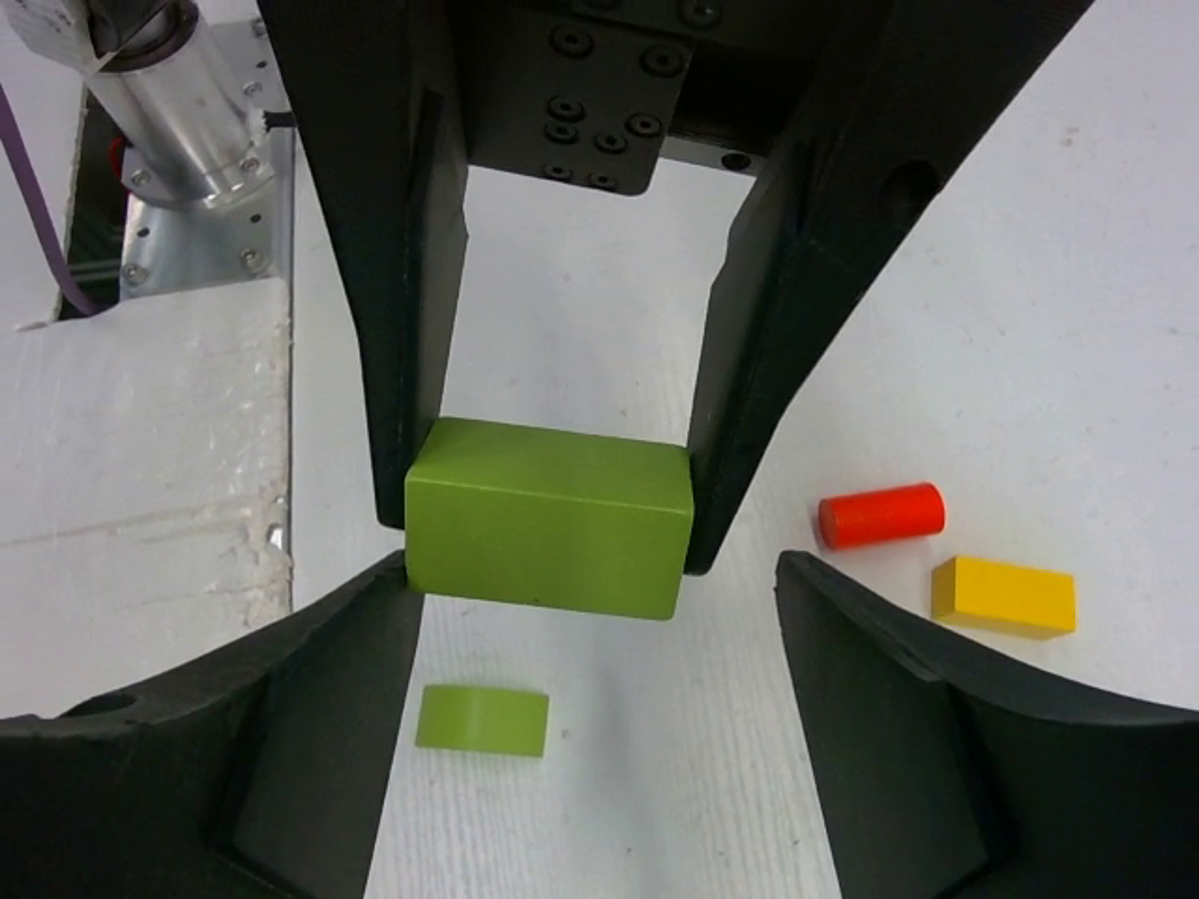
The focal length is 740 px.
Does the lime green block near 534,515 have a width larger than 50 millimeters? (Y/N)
N

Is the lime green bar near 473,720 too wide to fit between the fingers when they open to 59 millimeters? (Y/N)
N

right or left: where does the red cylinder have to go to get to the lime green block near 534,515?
left

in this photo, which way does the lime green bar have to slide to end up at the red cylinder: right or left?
right

